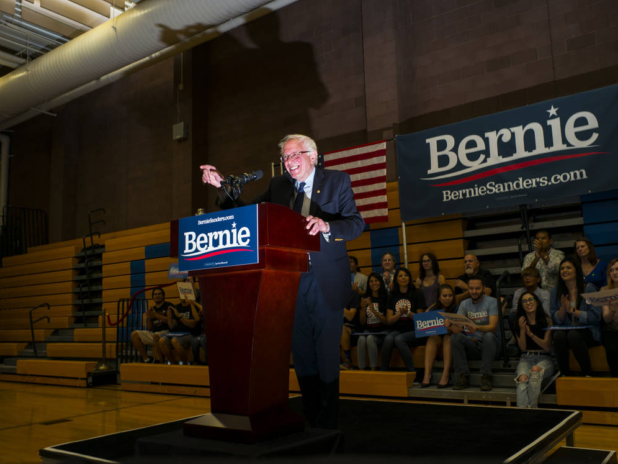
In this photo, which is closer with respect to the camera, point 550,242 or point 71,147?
point 550,242

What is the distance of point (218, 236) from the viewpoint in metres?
1.77

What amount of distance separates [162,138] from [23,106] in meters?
2.37

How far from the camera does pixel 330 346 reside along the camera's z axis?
2.04 m

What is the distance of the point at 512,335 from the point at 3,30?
8935mm

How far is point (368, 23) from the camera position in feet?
24.1

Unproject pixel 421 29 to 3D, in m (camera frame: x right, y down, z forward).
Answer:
(1.55, -2.79, 7.12)

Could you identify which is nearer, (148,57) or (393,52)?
(393,52)

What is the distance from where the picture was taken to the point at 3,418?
14.7ft

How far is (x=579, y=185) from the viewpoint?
194 inches

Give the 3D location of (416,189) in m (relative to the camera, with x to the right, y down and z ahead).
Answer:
(1.23, -0.48, 5.92)

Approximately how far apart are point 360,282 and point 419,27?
12.2 ft

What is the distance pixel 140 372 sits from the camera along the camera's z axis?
640 centimetres

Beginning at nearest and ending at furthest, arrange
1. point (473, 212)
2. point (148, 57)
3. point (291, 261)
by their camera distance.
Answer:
point (291, 261), point (473, 212), point (148, 57)

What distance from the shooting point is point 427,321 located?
4505 mm

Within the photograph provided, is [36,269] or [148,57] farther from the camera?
[36,269]

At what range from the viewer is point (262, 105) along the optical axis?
8.68 m

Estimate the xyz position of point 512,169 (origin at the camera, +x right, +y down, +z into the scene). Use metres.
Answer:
(2.09, -0.64, 5.31)

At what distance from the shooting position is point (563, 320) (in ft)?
13.7

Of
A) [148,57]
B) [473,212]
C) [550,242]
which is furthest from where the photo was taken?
[148,57]

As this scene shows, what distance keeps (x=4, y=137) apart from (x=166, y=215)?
539cm

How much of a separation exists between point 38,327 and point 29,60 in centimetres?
513

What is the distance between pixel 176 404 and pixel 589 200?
4703 millimetres
